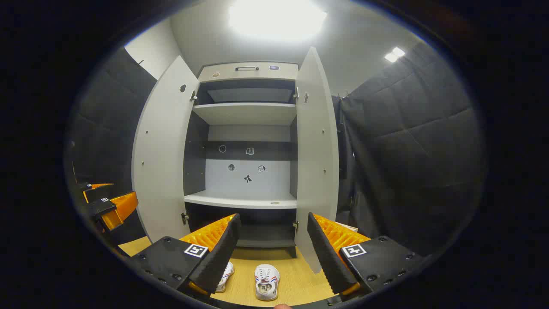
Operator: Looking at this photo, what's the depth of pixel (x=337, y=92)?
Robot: about 1223 mm
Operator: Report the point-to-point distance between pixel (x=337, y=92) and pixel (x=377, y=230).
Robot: about 1530 mm
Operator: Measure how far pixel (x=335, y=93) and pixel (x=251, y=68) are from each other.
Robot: about 1070 mm
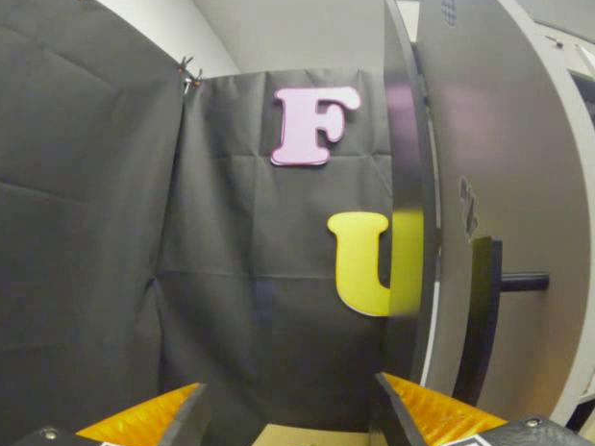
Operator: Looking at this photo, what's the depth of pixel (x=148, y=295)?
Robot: about 913 mm
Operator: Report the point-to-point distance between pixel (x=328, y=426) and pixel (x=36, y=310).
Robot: about 1009 mm
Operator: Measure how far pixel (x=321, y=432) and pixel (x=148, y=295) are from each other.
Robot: about 813 mm
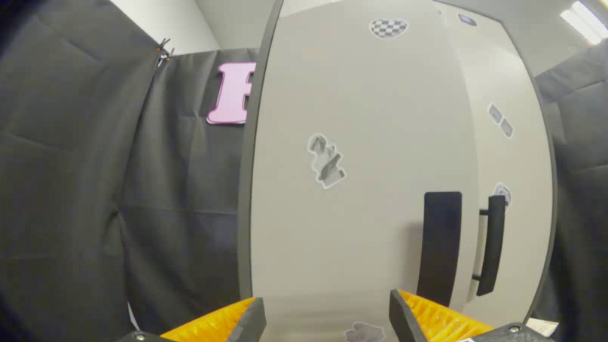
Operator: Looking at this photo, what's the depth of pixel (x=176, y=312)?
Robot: about 759 mm
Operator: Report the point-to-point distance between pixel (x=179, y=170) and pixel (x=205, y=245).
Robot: about 361 mm
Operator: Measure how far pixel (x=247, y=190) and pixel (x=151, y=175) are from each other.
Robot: about 814 mm
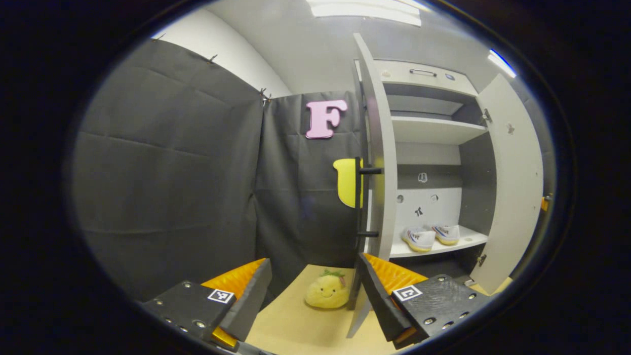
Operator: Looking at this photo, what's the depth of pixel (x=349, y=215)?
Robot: about 1012 mm
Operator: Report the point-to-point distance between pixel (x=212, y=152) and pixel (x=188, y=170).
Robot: about 209 mm
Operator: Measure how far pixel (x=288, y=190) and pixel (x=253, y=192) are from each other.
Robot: about 270 mm
